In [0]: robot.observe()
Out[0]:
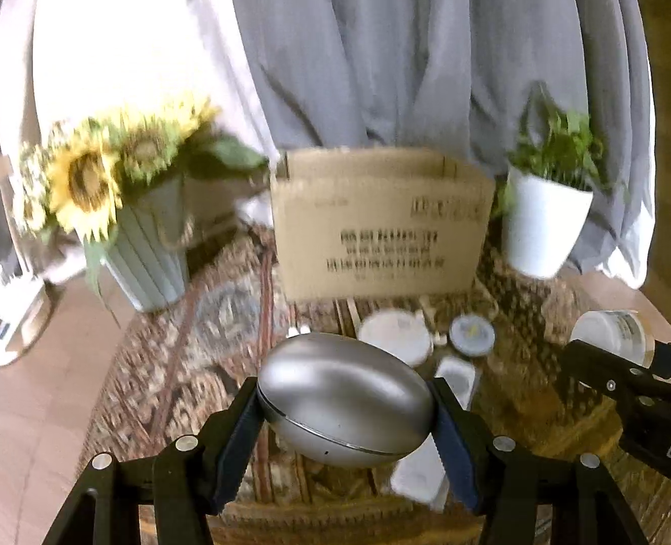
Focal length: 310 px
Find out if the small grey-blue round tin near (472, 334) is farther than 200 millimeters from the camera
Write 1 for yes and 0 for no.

1

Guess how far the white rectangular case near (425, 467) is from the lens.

Somewhere near 190 millimeters.

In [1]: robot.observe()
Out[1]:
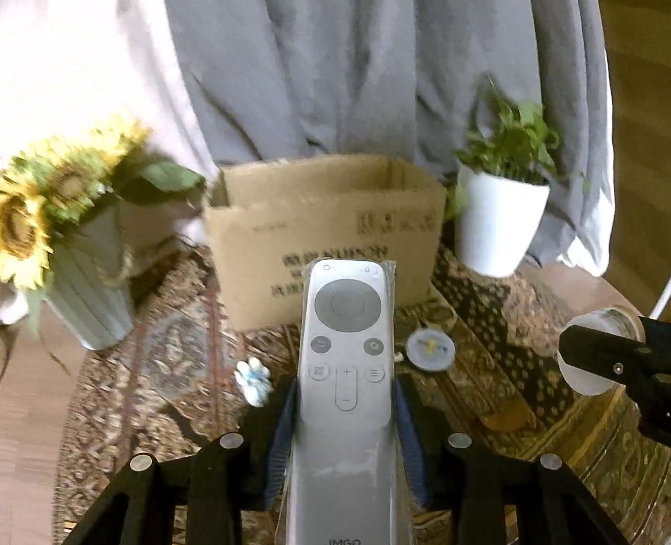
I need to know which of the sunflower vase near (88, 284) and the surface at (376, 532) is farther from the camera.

The sunflower vase near (88, 284) is the farther one.

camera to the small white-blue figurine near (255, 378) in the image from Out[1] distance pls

Roughly 260 millimeters.

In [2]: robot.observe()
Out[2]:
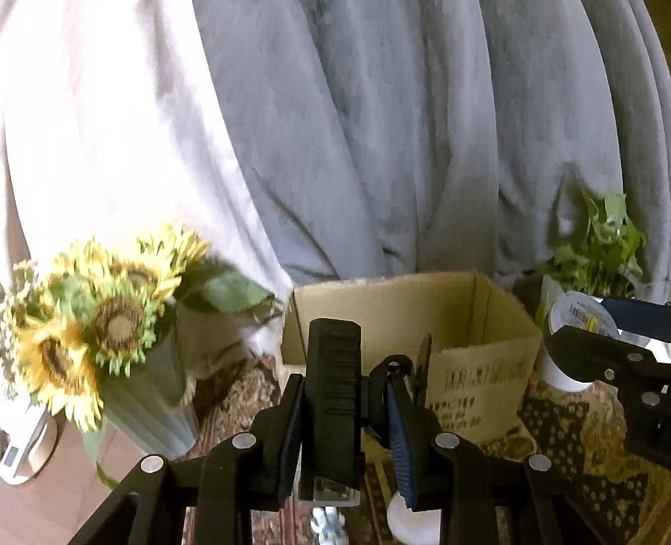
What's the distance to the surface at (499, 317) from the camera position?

About 308 millimeters from the camera.

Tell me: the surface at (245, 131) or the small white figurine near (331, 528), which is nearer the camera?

The small white figurine near (331, 528) is in front.

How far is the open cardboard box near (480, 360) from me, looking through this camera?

Around 228 millimeters.

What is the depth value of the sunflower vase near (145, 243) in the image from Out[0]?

Roughly 310 millimeters.

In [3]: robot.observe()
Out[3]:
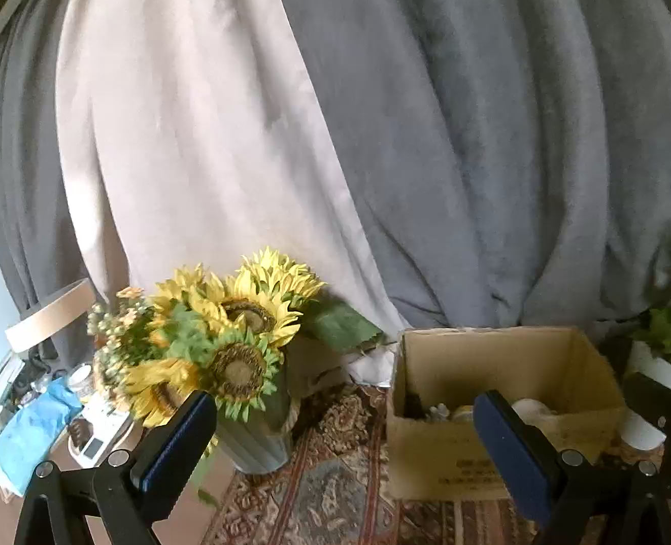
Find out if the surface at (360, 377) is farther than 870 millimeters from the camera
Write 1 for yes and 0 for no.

0

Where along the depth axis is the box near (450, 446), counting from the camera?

The camera is 224 millimeters from the box near (450, 446).

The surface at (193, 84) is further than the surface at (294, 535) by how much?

My estimate is 71 millimeters.

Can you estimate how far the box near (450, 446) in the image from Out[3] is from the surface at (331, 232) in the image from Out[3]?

approx 276 millimeters

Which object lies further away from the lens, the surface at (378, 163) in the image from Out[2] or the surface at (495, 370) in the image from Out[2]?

The surface at (378, 163) in the image from Out[2] is further.

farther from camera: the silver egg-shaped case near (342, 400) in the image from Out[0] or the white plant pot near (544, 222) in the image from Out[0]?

The white plant pot is deeper.

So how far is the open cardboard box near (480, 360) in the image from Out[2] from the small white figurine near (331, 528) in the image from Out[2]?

Just about 196 millimeters.

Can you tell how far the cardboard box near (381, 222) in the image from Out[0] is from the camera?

It's 309 millimeters away.

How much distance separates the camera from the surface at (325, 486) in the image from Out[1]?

It's 83 millimeters away.

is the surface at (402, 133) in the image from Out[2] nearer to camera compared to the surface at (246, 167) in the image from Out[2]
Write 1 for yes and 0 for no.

1

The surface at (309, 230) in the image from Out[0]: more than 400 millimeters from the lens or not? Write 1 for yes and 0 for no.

0

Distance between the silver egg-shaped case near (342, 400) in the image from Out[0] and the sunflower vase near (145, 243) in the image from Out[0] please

I'd say 320 millimeters.

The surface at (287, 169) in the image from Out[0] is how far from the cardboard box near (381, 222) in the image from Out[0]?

Just about 169 millimeters.

